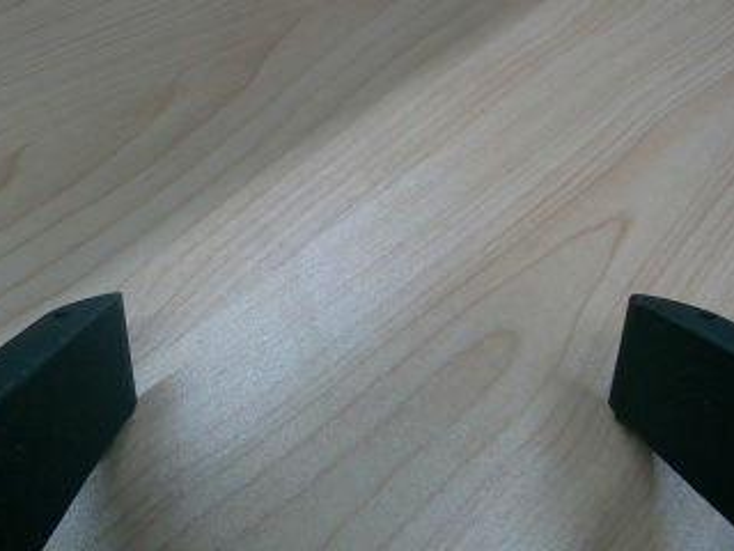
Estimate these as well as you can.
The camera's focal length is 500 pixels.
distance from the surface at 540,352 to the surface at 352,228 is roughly 7.0 centimetres
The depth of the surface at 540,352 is 14.8 centimetres.
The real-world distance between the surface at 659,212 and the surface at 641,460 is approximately 8.9 centimetres.
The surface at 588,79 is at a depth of 22.2 centimetres.
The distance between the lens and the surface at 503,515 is 12.4 centimetres.
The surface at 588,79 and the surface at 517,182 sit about 7.6 centimetres from each other.
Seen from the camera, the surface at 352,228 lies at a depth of 16.7 centimetres.
